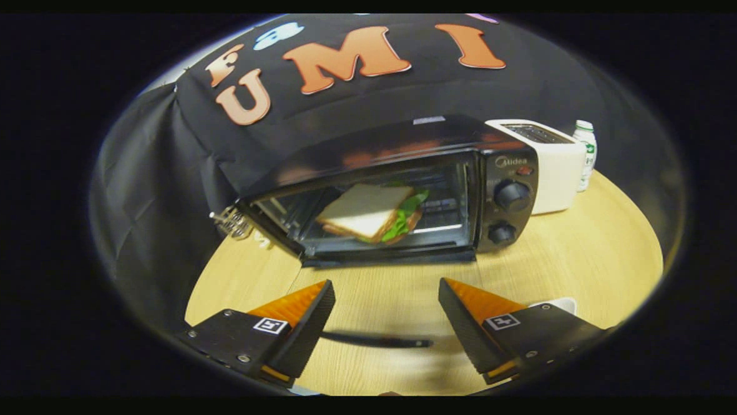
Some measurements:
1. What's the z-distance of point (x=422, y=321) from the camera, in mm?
221 millimetres
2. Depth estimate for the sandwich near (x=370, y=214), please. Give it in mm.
264 millimetres
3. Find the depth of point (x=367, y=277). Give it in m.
0.312 metres
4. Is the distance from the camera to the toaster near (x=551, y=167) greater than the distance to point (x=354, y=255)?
No
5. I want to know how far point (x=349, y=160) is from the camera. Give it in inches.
8.9 inches
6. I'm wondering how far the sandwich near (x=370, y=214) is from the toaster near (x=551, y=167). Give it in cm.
26.5 centimetres
